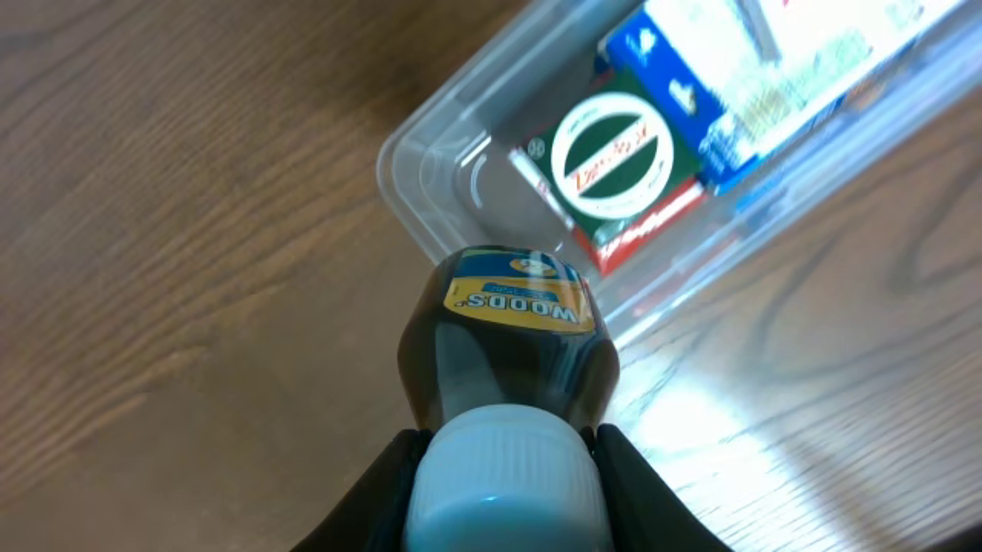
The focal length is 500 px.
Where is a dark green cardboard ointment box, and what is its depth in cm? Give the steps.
Position in the image: (608, 166)
Opposite edges: (567, 112), (661, 228)
Size in the image = sqrt((661 - 567)**2 + (228 - 112)**2) = 149 px
Physical size ~ 7.6 cm
Distance = focal length * physical size / size in the image = 500 * 7.6 / 149 = 25.5 cm
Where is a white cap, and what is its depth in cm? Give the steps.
Position in the image: (507, 489)
Opposite edges: (416, 478), (597, 478)
Size in the image = 597 - 416 = 181 px
Physical size ~ 2.7 cm
Distance = focal length * physical size / size in the image = 500 * 2.7 / 181 = 7.5 cm
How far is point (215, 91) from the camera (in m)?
0.32
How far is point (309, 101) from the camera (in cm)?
31.3
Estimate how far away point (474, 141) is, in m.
0.30
